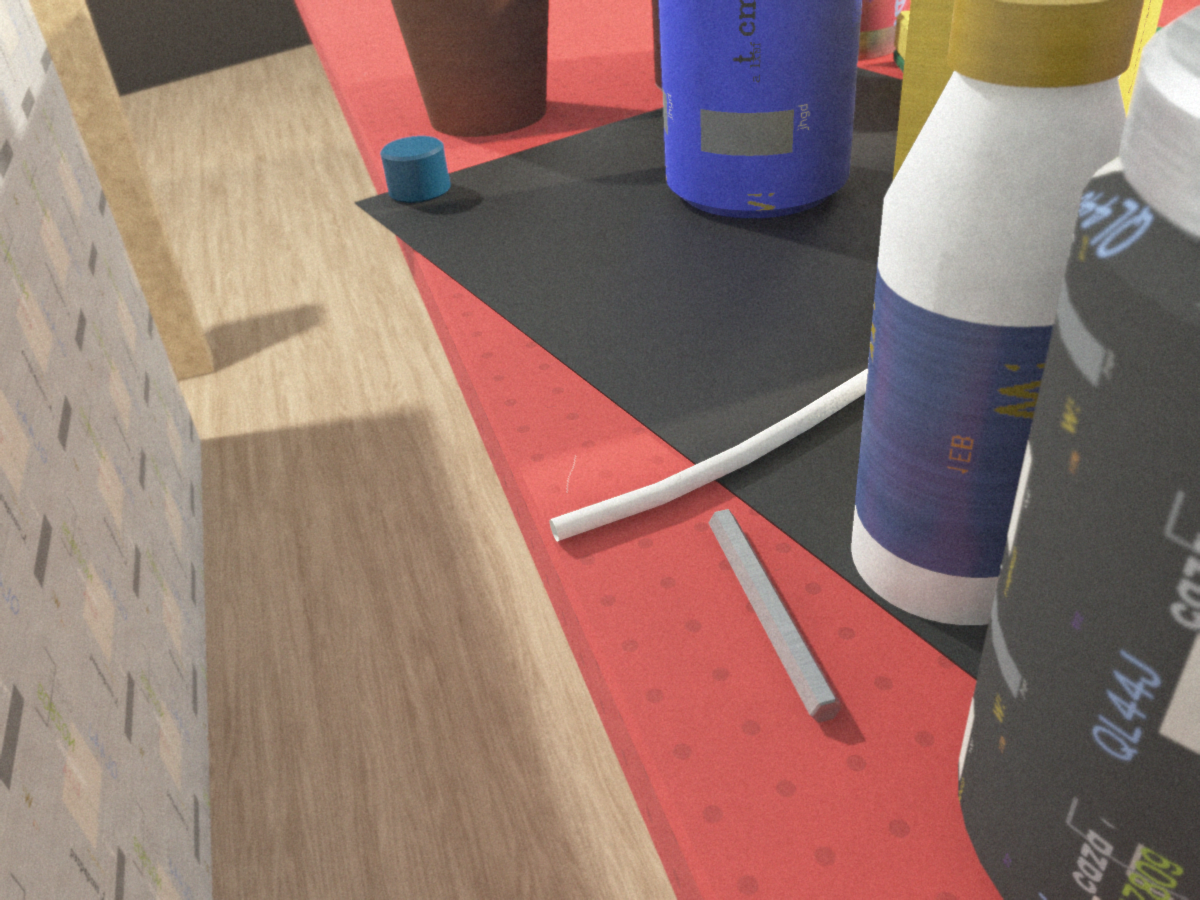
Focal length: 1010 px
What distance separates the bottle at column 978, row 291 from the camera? approx. 18.2 cm
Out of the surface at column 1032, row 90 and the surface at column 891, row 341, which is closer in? the surface at column 1032, row 90
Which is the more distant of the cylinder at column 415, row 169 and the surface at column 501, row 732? the surface at column 501, row 732
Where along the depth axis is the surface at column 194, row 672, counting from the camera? approx. 118.3 cm
